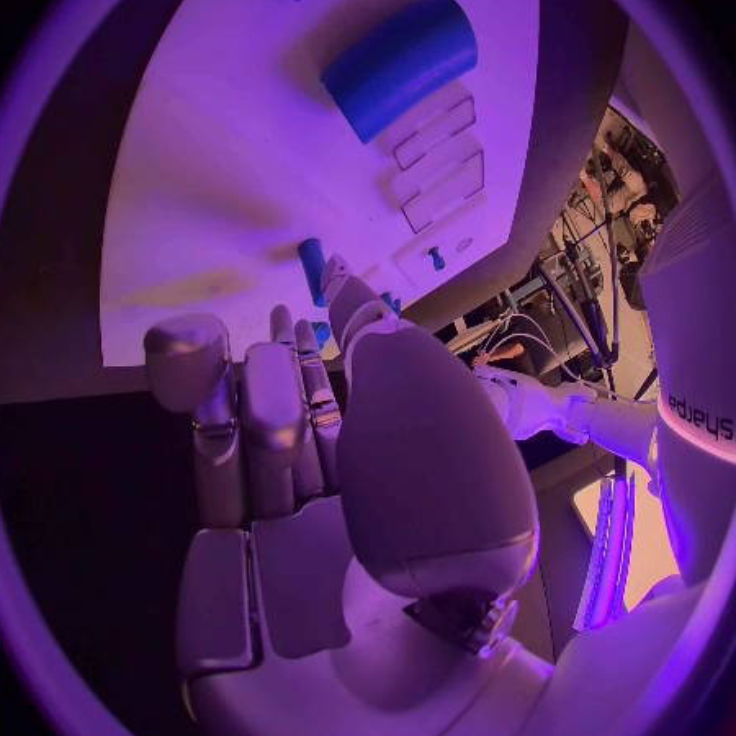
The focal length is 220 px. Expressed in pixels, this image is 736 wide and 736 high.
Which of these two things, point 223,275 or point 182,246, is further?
point 223,275

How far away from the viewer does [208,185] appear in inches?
3.29

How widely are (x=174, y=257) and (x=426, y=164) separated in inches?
6.81

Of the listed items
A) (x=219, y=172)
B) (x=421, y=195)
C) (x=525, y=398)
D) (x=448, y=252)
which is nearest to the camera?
(x=219, y=172)

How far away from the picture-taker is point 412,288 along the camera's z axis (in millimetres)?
317

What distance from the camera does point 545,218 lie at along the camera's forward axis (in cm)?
27.8

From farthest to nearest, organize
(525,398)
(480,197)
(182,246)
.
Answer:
(525,398)
(480,197)
(182,246)

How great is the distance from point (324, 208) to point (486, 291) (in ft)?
1.84

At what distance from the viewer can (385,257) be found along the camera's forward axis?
220 mm

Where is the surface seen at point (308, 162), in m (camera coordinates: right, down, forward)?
(-0.034, -0.094, 0.103)

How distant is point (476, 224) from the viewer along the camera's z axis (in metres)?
0.22

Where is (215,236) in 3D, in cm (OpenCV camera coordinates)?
(-9.9, -6.8, 11.2)

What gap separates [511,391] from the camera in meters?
0.34

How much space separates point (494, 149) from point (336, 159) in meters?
0.14

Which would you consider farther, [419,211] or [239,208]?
[419,211]

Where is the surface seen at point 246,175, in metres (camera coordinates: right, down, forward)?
(-0.066, -0.084, 0.091)

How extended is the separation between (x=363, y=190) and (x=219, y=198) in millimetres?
95

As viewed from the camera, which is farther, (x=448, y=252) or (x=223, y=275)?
(x=448, y=252)

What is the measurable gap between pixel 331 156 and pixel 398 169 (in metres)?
0.05

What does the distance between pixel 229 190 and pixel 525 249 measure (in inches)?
20.71

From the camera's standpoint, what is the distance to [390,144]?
10.7 cm

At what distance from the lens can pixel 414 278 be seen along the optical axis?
0.950ft

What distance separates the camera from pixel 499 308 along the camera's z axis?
1490mm
